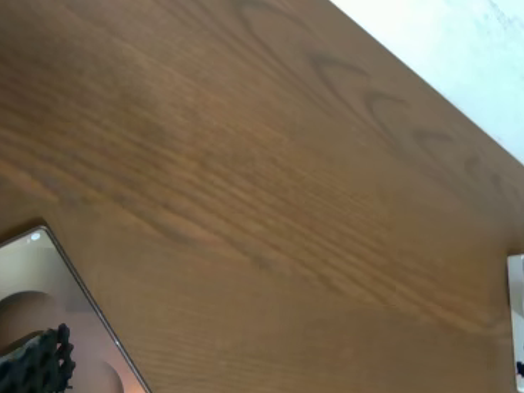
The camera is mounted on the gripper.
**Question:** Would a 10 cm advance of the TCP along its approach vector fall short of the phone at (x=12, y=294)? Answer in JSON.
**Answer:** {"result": true}

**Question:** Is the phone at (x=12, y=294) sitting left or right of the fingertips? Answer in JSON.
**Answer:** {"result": "left"}

